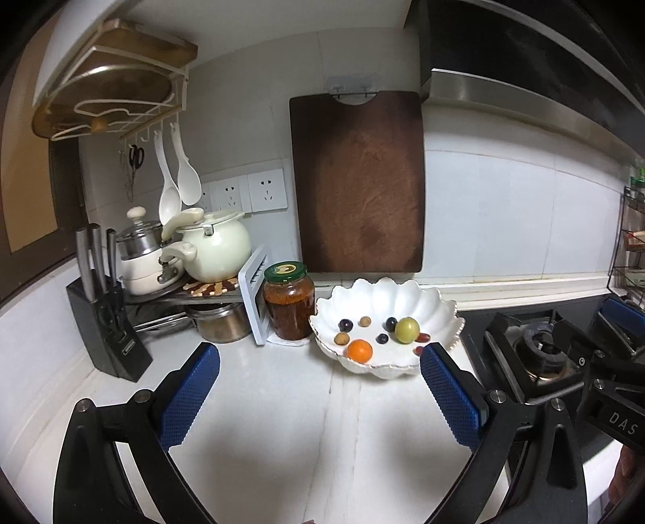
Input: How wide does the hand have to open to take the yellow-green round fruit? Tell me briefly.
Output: About 1.9 inches.
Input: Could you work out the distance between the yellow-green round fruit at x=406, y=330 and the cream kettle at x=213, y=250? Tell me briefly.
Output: Close to 15.2 inches.
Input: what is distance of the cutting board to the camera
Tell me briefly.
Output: Close to 17.9 inches.
